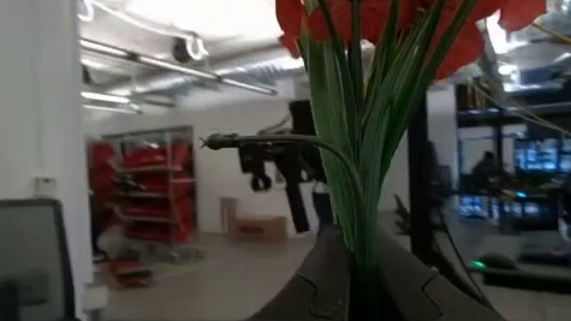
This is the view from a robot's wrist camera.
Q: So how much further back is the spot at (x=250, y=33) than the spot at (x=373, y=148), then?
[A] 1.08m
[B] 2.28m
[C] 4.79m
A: [C]
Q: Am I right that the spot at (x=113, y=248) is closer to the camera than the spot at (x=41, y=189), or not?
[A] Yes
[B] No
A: [B]
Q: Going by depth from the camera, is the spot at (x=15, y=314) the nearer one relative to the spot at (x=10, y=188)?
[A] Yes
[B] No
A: [A]
